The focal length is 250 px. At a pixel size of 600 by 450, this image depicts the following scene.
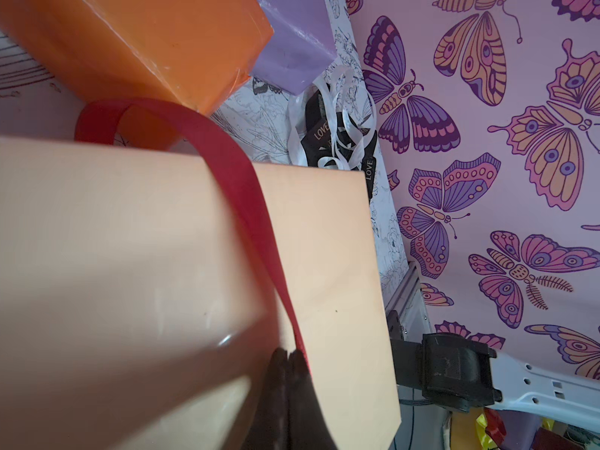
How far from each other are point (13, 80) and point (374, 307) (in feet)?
0.807

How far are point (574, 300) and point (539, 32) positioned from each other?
1.579 feet

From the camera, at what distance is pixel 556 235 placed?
51.8 centimetres

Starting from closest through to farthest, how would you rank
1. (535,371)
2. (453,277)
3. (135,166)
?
(135,166), (535,371), (453,277)

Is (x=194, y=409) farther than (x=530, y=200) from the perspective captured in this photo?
No

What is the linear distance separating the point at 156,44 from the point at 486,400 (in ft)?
1.509

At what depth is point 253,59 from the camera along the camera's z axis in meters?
0.202

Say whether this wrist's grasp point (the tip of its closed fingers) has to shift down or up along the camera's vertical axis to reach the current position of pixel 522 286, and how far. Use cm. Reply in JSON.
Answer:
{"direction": "down", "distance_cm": 7.6}

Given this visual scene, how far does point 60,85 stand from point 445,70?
0.651 metres

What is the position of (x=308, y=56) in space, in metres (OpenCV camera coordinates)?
(0.009, -0.178, 0.281)

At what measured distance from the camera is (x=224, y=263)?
3.46 inches

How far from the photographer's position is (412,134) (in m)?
0.616

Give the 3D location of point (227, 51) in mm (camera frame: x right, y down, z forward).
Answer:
(-51, -114, 172)

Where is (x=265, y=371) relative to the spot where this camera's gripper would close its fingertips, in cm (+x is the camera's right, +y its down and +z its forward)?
(-0.9, 0.2, -0.2)

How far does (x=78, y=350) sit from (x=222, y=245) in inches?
1.77

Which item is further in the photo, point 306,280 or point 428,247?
point 428,247

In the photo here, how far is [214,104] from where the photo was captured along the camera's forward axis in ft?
0.535

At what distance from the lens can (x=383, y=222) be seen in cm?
55.9

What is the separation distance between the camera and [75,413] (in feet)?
0.193

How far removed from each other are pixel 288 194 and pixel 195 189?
0.132ft

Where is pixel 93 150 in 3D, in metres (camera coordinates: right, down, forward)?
(-0.054, -0.018, 0.063)

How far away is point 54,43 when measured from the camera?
129 millimetres

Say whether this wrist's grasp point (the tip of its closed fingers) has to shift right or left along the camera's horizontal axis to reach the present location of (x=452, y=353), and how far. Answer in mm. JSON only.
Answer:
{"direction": "right", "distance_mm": 210}

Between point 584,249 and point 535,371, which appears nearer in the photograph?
point 535,371

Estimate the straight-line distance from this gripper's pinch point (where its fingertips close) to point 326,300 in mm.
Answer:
33

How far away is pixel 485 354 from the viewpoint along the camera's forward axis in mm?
347

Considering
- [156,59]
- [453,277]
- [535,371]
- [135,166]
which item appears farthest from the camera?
[453,277]
